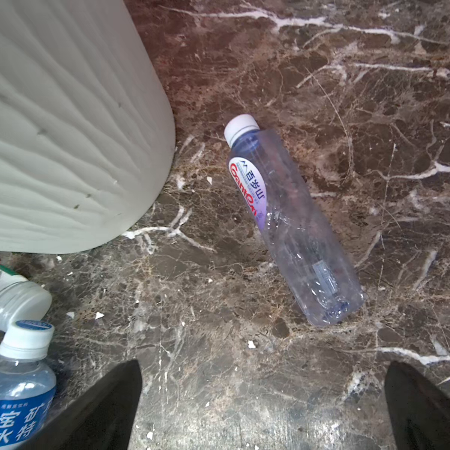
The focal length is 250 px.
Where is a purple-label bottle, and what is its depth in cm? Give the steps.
Location: (287, 218)
Edges: (233, 118), (343, 318)
Apparent span = sqrt((343 - 233)^2 + (318 - 118)^2) = 228 px
Actual span: about 18.2 cm
Distance from the camera = focal length * actual span / apparent span = 250 * 18.2 / 228 = 20.0 cm
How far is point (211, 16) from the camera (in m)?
0.297
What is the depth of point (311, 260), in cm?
19.3
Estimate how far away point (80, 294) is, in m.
0.248
